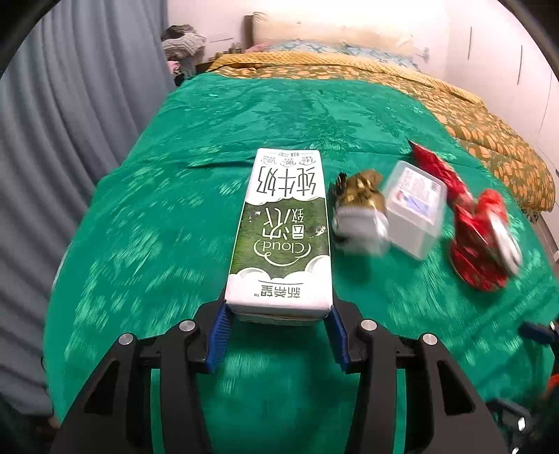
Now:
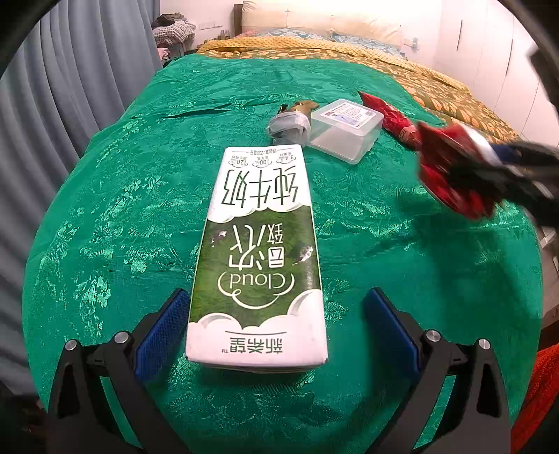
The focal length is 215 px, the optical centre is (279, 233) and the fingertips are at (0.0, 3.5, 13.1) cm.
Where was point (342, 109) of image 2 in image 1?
[408, 183]
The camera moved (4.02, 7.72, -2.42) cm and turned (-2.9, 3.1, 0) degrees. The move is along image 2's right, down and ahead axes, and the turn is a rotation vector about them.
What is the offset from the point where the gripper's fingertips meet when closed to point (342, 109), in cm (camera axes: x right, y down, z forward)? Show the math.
Match in image 1: (408, 183)
Lens distortion: too large to triangulate
Depth ≈ 19.1 cm
Right of the camera ≈ 6.6 cm
Down from the camera ≈ -13.1 cm
Offset = (right, down, depth) - fingertips = (6.6, -13.1, 19.1) - (0.0, 3.5, 13.1) = (6.6, -16.6, 6.0) cm
Would the fingertips close on that exact spot? no
